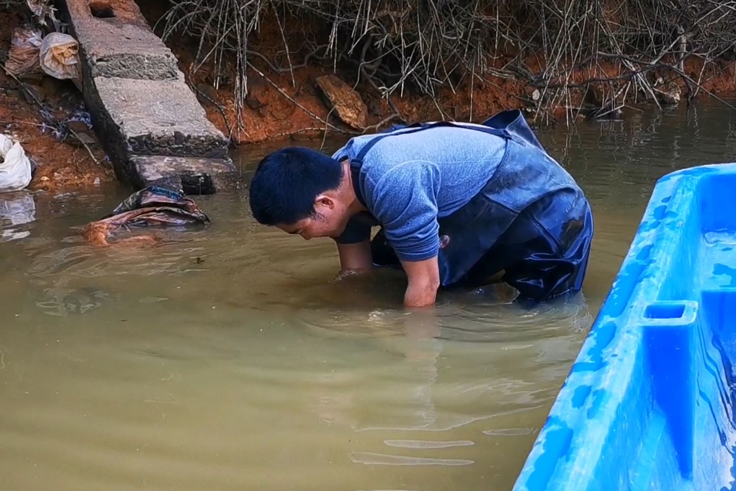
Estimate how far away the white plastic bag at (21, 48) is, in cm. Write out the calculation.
Edge pixels: (23, 26), (23, 76)
True size ≈ 35.8 cm
Apparent size = 76 − 26 = 50 px
Focal length ≈ 880 px
Depth = focal length × true size / apparent size = 880 × 35.8 / 50 = 630.1 cm
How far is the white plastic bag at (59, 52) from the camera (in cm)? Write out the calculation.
Edge pixels: (59, 32), (59, 79)
True size ≈ 32.6 cm
Apparent size = 79 − 32 = 47 px
Depth = focal length × true size / apparent size = 880 × 32.6 / 47 = 610.4 cm
